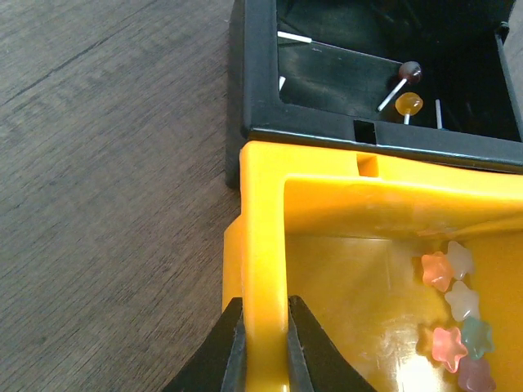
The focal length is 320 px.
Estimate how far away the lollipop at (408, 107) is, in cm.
20.9
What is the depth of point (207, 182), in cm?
15.5
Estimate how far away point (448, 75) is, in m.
0.211
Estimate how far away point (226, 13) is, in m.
0.186
